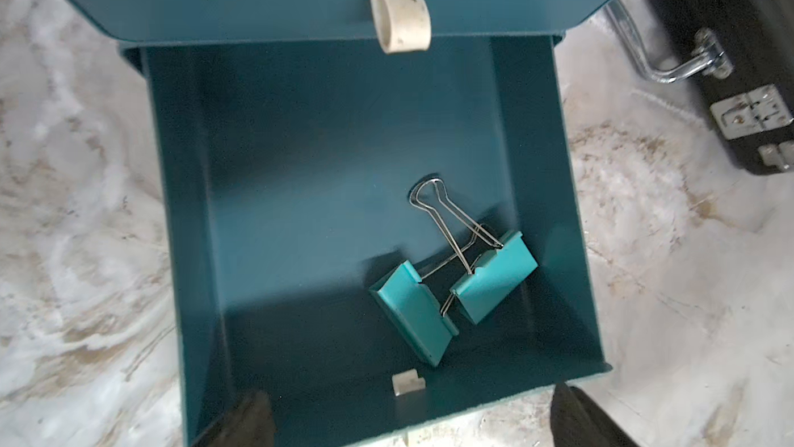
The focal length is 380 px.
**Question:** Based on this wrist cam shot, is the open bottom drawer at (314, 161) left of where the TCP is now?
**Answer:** Yes.

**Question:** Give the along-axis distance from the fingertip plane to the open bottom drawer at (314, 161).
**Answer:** ~139 mm.

